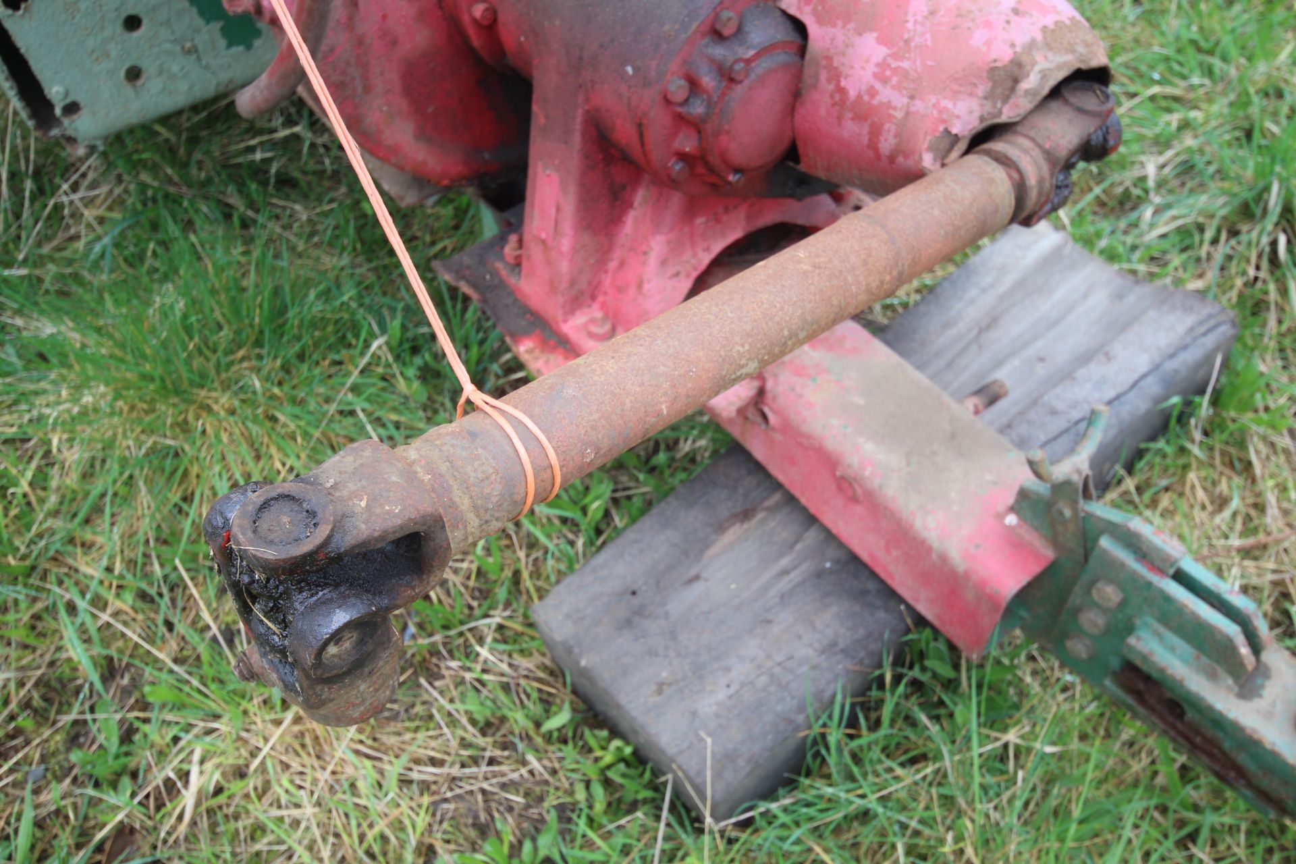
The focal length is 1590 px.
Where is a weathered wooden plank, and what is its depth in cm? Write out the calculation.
Location: (788, 588)
Endpoints: (607, 718), (1141, 283)
Size in the image = √((1141 − 607)² + (718 − 283)²) = 689 px
Real size ≈ 61.2 cm
Distance = focal length × real size / size in the image = 1590 × 61.2 / 689 = 141.2 cm
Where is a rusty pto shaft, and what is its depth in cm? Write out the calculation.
Location: (592, 418)
Endpoints: (243, 619), (1111, 101)
Size in the image = √((1111 − 243)² + (619 − 101)²) = 1011 px
Real size ≈ 61.1 cm
Distance = focal length × real size / size in the image = 1590 × 61.1 / 1011 = 96.1 cm
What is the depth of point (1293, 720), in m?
1.163
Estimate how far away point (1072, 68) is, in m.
1.194
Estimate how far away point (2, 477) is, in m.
1.556
